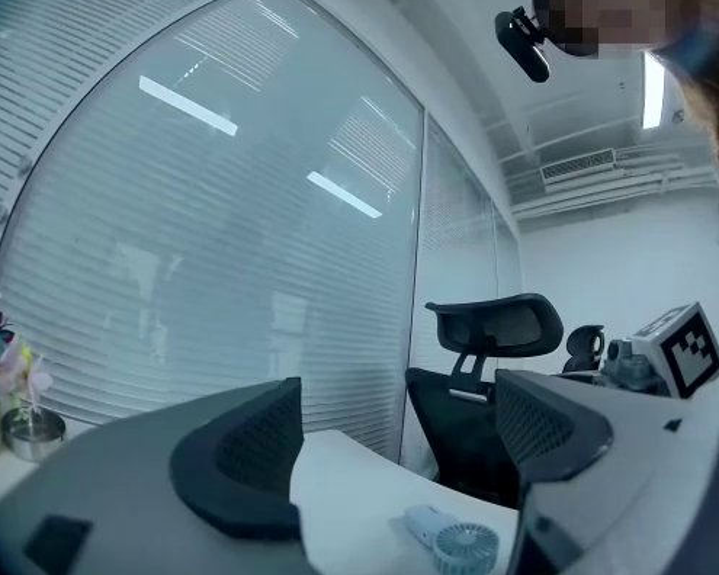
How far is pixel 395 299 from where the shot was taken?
2.469ft

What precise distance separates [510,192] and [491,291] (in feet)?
6.34

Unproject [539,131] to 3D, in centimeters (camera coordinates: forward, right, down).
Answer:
(159.8, 201.0, -176.5)

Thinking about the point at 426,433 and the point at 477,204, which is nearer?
the point at 426,433

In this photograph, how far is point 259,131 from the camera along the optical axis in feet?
1.52

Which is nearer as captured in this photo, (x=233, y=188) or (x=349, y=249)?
(x=233, y=188)

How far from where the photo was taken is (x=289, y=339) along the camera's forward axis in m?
0.52

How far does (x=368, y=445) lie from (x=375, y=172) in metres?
0.92

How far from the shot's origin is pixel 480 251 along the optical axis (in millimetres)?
1324

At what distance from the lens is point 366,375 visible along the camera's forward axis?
65.4 centimetres

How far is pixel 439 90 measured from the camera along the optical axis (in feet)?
3.90

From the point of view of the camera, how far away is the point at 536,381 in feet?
0.22

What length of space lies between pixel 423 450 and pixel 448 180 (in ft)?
4.44

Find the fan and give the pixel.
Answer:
[452,548]

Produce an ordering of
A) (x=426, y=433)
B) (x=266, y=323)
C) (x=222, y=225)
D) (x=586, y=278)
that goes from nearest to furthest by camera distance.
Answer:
1. (x=222, y=225)
2. (x=266, y=323)
3. (x=426, y=433)
4. (x=586, y=278)

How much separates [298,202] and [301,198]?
0.052ft

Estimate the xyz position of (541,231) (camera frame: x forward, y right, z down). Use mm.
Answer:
(2248, 2398, -704)

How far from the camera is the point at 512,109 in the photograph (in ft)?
4.87
